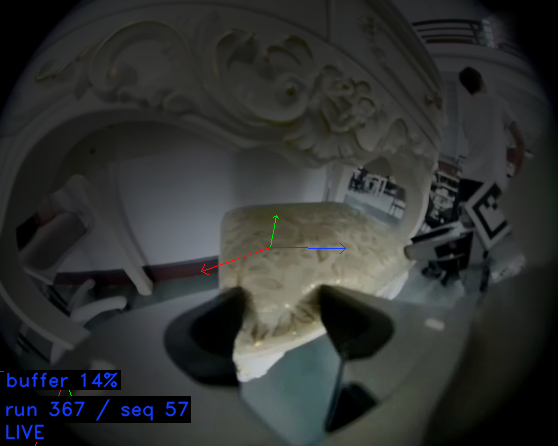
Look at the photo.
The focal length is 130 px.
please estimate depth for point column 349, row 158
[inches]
It's roughly 3.3 inches from the lens.
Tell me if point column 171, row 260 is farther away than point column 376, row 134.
yes
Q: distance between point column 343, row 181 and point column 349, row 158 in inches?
Looks like 21.2 inches.
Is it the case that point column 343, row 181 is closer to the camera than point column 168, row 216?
no
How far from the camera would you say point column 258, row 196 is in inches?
Point column 258, row 196 sits about 19.9 inches away.
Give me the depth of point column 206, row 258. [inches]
20.9 inches.
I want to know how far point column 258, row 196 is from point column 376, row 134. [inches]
Close to 18.0 inches.
